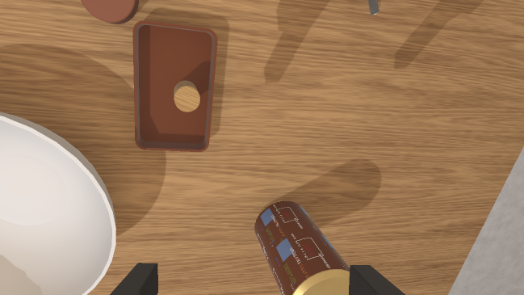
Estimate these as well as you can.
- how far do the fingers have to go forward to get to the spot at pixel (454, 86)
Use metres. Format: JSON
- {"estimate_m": 0.196}
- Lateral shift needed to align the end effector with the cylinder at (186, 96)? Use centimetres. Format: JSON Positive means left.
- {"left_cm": 4.8}
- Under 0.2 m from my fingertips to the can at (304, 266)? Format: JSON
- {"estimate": true}
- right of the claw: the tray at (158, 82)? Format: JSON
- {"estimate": false}
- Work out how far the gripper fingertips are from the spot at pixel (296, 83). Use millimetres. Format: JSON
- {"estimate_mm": 209}
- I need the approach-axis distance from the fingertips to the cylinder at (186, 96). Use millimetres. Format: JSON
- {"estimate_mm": 105}
